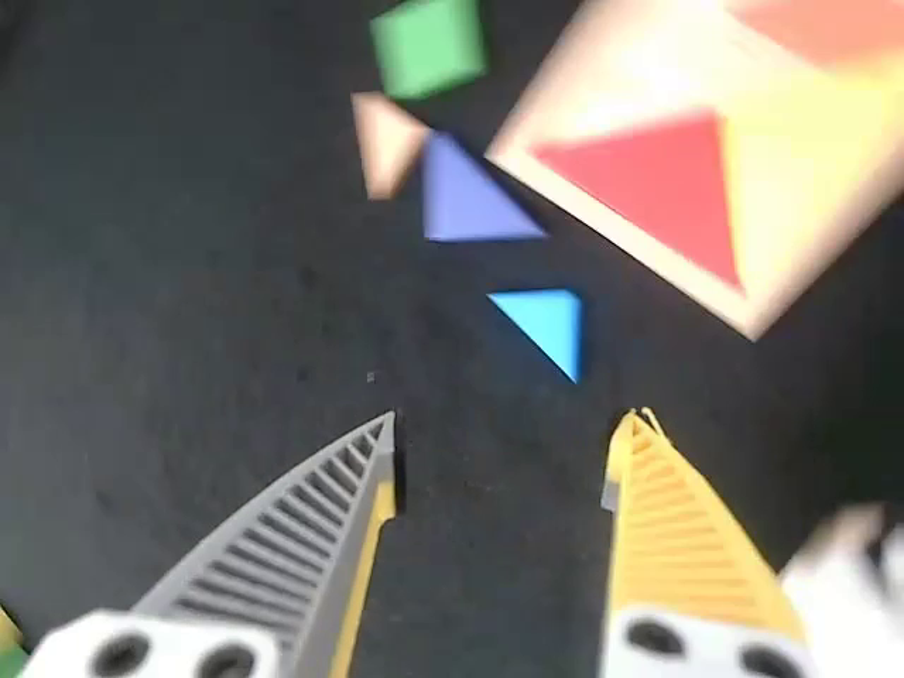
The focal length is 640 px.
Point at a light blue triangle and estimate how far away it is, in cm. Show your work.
Position in the image: (548, 322)
Edges: (531, 339), (577, 295)
Apparent span = sqrt((577 - 531)^2 + (339 - 295)^2) = 64 px
True span ≈ 2.7 cm
Distance = focal length * true span / apparent span = 640 * 2.7 / 64 = 27.0 cm
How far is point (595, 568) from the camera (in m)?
0.27
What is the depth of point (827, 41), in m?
0.21
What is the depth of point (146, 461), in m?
0.38
